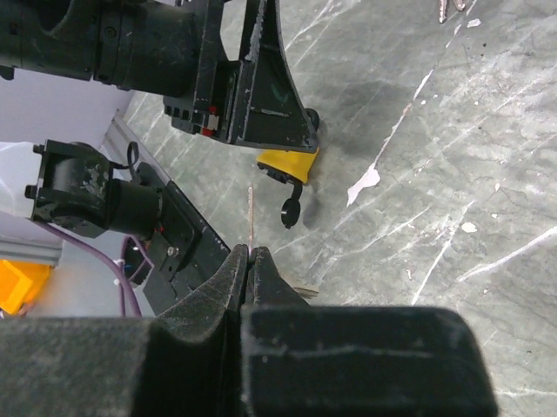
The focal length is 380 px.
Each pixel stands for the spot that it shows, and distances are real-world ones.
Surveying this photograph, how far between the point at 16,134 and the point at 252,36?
0.560 meters

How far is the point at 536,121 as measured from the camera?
21.9 cm

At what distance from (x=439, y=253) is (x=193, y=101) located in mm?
180

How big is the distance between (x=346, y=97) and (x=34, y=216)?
0.321m

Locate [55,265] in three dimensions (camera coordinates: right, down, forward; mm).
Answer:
(-427, 109, 706)

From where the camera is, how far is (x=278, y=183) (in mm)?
350

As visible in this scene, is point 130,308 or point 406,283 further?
point 130,308

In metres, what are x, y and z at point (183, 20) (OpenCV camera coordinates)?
(-0.059, -0.116, 0.228)

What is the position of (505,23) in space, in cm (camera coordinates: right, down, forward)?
(14.6, -11.9, 24.4)

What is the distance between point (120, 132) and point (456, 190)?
0.572m

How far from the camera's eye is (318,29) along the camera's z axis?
363 mm

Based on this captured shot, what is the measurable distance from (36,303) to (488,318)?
803 millimetres

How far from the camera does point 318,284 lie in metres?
0.295

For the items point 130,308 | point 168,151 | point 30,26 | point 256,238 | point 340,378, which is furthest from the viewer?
point 168,151

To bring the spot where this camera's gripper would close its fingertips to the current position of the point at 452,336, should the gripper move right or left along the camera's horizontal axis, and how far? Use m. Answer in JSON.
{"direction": "right", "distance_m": 0.025}

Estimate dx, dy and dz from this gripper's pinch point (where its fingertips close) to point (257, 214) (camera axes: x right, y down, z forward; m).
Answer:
(-0.011, -0.013, 0.212)

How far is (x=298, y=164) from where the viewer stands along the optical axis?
1.019 ft

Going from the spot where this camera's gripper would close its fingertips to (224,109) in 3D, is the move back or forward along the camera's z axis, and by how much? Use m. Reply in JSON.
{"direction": "forward", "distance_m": 0.091}

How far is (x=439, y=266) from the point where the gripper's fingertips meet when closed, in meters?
0.141

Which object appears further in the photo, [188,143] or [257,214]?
[188,143]

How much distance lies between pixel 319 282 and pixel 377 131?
124 millimetres

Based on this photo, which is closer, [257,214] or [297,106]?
[297,106]

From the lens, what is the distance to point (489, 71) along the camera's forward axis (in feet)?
0.798

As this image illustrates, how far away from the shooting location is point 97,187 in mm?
385

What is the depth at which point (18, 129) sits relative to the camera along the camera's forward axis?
0.598 metres

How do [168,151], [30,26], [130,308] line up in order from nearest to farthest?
1. [30,26]
2. [130,308]
3. [168,151]

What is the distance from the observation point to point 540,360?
0.192 m
